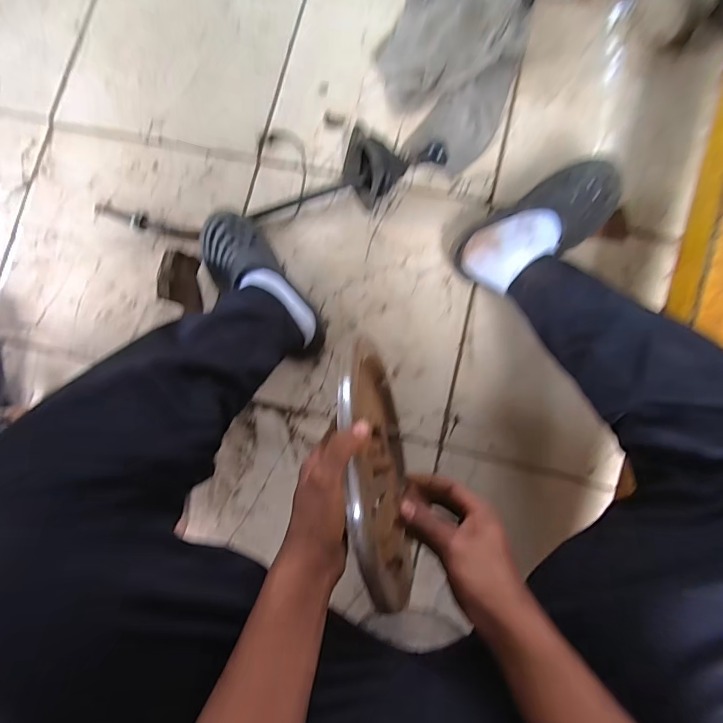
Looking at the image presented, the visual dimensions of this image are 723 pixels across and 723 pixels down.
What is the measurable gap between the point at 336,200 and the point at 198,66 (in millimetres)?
347

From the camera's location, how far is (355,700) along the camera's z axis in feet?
1.207

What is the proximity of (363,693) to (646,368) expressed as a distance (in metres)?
0.403

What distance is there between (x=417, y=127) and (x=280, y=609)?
708 mm

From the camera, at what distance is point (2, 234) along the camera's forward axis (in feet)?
2.413

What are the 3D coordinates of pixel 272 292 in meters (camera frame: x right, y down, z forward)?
(-0.125, -0.097, 0.599)

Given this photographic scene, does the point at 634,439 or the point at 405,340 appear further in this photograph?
the point at 405,340

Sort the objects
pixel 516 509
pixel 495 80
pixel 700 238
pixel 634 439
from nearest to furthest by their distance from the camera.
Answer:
1. pixel 634 439
2. pixel 700 238
3. pixel 516 509
4. pixel 495 80

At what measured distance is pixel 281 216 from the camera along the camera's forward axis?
70.8cm

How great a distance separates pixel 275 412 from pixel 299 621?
1.285 ft

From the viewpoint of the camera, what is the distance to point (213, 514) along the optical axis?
26.02 inches

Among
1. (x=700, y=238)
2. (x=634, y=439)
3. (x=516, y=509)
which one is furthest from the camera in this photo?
(x=516, y=509)

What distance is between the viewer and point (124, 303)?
714 mm

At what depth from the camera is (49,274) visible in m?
0.728

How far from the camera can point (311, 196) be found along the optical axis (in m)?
0.712

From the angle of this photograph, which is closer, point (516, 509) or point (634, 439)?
point (634, 439)

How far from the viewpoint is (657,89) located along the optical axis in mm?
679

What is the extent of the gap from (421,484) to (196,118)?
2.333 feet

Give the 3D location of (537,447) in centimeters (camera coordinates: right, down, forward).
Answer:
(26.5, 12.9, 64.0)

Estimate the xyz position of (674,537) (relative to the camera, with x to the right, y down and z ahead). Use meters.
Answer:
(0.283, 0.159, 0.385)

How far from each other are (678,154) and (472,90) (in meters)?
0.333

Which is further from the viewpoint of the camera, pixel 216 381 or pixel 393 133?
pixel 393 133

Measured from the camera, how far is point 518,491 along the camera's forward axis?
0.637 m
